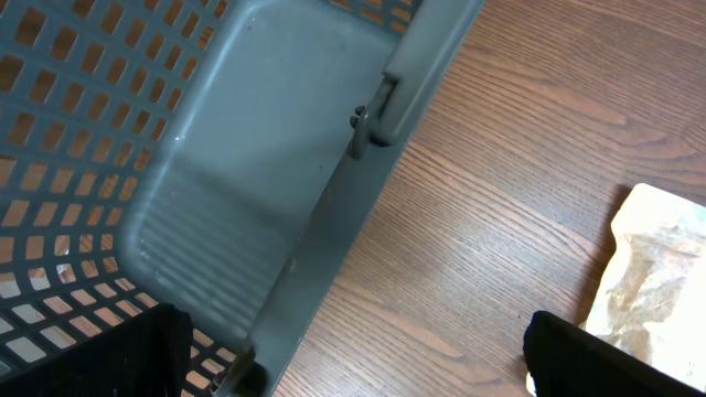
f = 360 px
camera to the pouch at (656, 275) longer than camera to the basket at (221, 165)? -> No.
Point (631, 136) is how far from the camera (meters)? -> 0.343 m.
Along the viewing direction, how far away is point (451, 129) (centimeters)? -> 37.5 cm.
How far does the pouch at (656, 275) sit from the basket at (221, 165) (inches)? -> 16.8 in.
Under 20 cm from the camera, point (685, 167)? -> No.
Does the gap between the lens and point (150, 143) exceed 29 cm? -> Yes.
